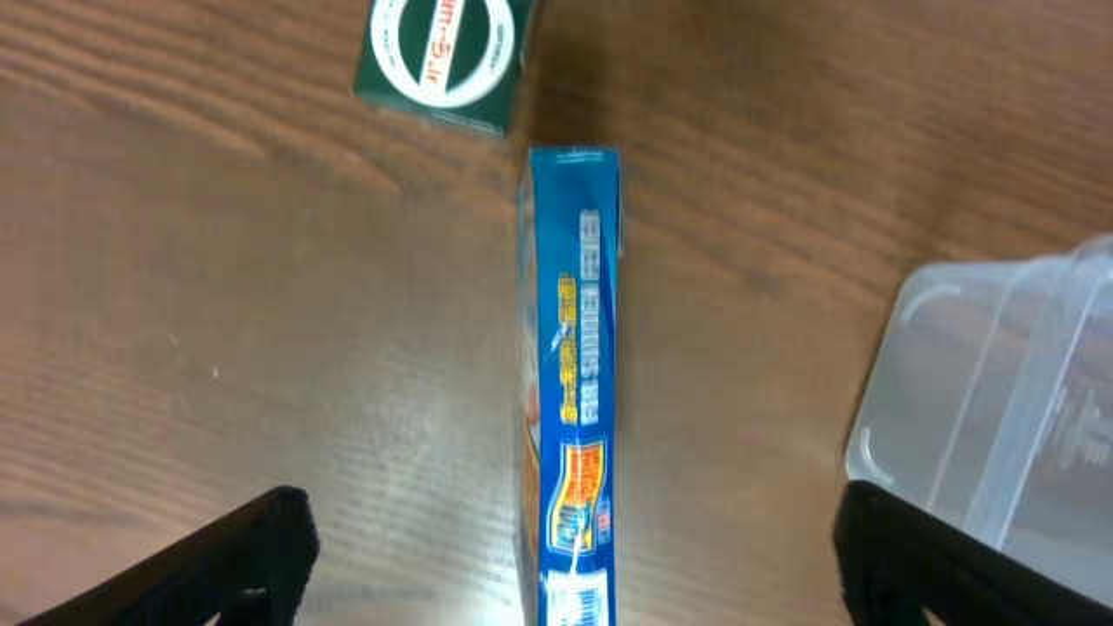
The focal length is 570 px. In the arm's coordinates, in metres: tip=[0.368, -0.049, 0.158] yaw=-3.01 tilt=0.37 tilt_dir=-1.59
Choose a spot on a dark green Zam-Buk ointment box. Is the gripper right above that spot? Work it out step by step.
Dark green Zam-Buk ointment box: pixel (442, 44)
Going straight down, the gripper lands at: (544, 414)
Gap right in the picture: about -0.039 m
Gap up in the picture: about 0.127 m
Picture right, in the arm's axes = (cos(yaw), sin(yaw)) = (cos(-3.01), sin(-3.01)) = (-0.991, -0.131)
Picture up, in the arm's axes = (-sin(yaw), cos(yaw)) = (0.131, -0.991)
Move = gap right * picture right + gap up * picture up = -0.039 * (-0.991, -0.131) + 0.127 * (0.131, -0.991) = (0.055, -0.121) m
New position = tip + move = (0.368, -0.049) + (0.055, -0.121) = (0.423, -0.170) m
Distance to move = sqrt(0.055^2 + (-0.121)^2) = 0.133 m
Lined up (within 0.02 m)? 0.133 >= 0.02, so no
